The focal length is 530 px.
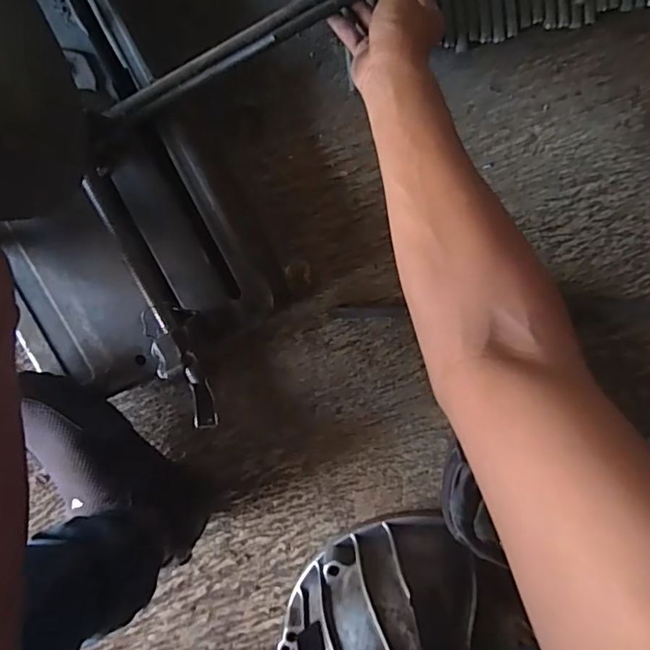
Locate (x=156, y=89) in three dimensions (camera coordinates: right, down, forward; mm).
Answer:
(-155, -217, 470)

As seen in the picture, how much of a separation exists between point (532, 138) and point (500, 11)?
0.412 ft

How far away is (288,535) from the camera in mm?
645

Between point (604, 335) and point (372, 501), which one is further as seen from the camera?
point (372, 501)

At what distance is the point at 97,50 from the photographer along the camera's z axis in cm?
47.1

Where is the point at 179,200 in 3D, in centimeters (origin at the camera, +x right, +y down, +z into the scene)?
(-14.0, -12.0, 49.7)

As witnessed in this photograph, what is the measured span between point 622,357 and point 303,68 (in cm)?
45.2

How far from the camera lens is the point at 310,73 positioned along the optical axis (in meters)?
0.526

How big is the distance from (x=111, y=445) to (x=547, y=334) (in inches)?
16.90

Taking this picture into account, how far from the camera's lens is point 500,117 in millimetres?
527

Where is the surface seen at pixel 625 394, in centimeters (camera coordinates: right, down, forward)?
(32.2, 7.3, 57.3)

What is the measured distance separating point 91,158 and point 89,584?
375 mm

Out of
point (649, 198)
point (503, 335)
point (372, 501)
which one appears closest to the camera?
point (503, 335)

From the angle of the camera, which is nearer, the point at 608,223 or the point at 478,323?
the point at 478,323

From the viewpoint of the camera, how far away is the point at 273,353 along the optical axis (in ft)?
1.957

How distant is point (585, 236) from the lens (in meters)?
0.549

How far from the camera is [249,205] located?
55.0 cm

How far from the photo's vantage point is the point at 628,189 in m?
0.535

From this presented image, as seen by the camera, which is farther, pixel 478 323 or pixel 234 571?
pixel 234 571

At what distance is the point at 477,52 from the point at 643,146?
193 millimetres

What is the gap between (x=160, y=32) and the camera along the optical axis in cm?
48.7

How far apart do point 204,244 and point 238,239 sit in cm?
3.3

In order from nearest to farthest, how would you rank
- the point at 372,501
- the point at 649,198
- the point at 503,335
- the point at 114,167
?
the point at 503,335 → the point at 114,167 → the point at 649,198 → the point at 372,501
